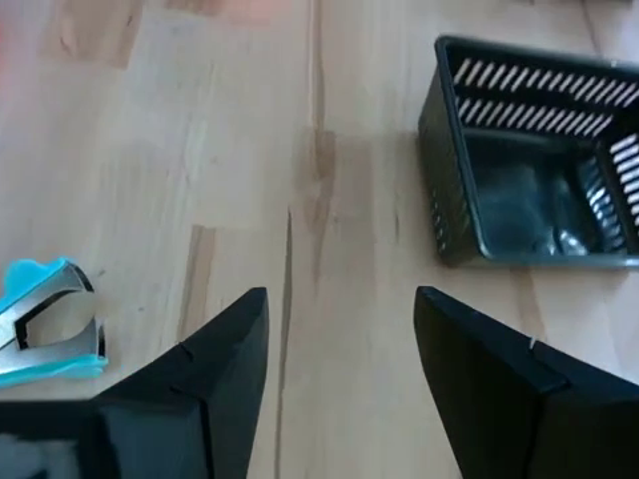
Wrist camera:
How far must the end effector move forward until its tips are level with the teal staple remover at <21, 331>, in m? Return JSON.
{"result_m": 0.039}
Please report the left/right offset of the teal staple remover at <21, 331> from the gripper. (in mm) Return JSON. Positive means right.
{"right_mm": -116}
